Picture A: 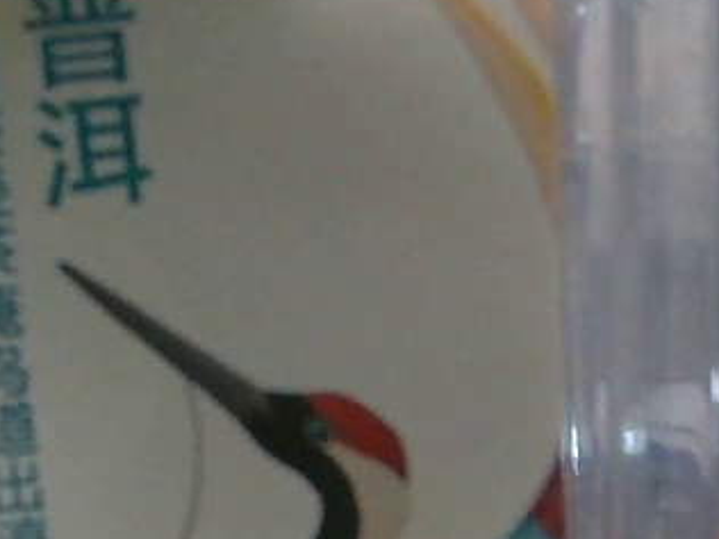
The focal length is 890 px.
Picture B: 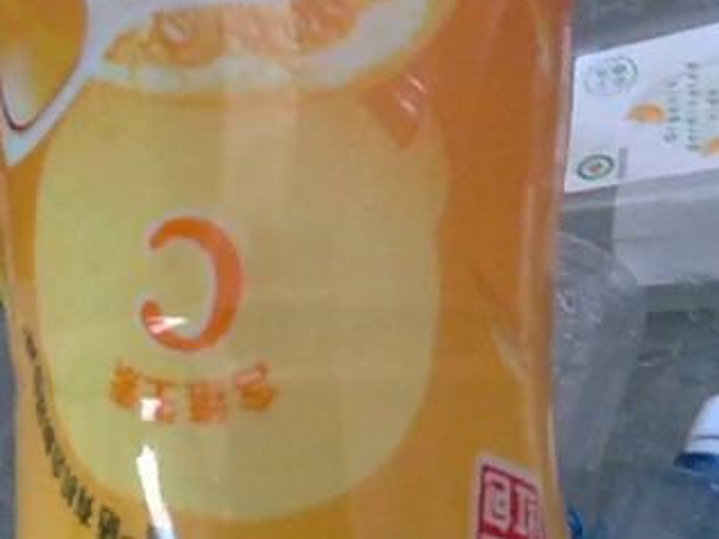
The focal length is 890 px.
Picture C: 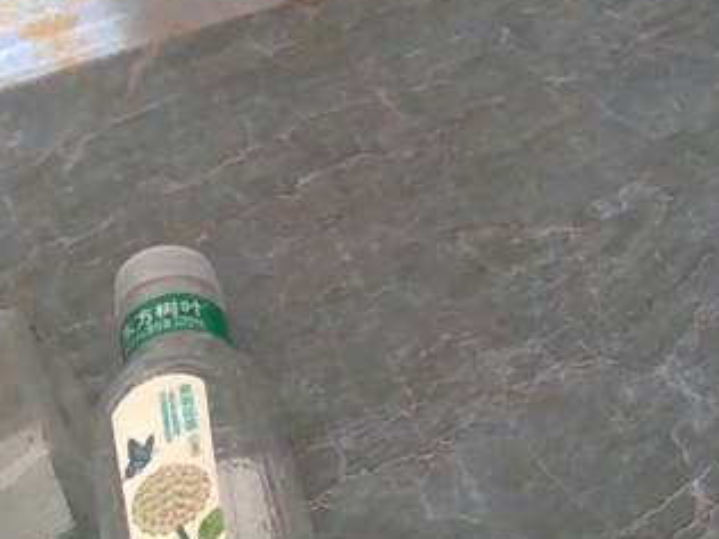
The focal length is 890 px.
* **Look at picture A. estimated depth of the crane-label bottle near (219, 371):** 5 centimetres.
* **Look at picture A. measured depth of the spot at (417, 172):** 5 centimetres.
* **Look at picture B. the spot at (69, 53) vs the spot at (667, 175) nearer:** The spot at (69, 53).
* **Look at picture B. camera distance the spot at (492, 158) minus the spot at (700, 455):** -15 centimetres.
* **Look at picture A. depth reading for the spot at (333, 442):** 5 centimetres.
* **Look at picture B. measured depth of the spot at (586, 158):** 28 centimetres.
